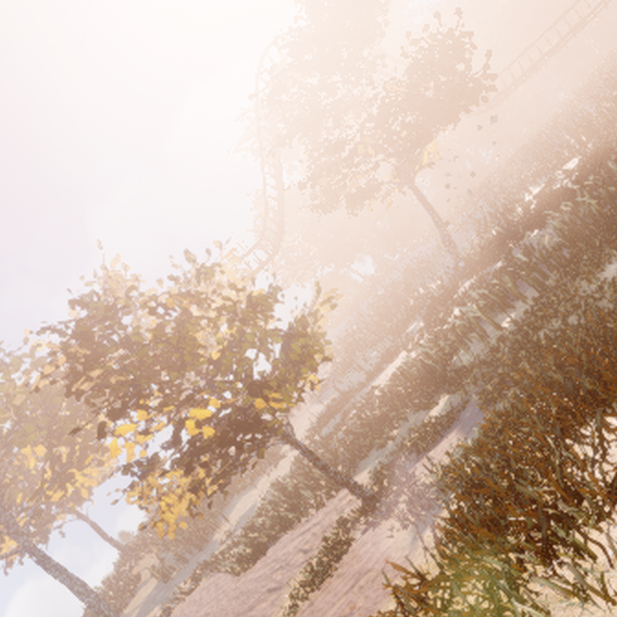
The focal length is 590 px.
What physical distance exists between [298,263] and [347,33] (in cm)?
4912

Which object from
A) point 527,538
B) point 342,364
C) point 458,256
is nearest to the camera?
point 527,538

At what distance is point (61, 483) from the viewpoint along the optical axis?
3003 centimetres

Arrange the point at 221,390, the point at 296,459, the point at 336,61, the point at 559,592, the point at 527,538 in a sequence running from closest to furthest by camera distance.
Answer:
the point at 559,592
the point at 527,538
the point at 221,390
the point at 296,459
the point at 336,61

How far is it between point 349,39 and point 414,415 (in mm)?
21618

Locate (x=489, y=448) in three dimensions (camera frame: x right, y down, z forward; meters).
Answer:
(2.02, 1.57, 6.23)

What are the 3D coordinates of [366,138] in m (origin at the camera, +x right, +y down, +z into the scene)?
(2.92, -7.93, 29.67)

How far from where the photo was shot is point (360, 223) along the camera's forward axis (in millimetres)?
64134

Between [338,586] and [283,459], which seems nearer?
[338,586]

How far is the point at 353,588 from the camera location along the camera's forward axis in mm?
8782

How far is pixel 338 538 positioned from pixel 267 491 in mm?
16169

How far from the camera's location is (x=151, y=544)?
3626 cm

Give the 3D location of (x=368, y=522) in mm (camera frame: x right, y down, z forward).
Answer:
(1235, 4423, 11527)

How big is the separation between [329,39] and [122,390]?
2308 cm

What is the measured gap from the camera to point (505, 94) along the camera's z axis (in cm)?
5177

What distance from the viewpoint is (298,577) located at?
12625 millimetres

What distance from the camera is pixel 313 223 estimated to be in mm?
64602

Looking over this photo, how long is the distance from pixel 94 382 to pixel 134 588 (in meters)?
26.4

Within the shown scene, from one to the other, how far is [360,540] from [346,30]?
84.7ft

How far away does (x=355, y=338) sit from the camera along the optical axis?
39.5m

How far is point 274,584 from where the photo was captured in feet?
47.3

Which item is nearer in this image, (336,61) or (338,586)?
(338,586)

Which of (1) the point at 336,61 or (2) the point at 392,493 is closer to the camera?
(2) the point at 392,493
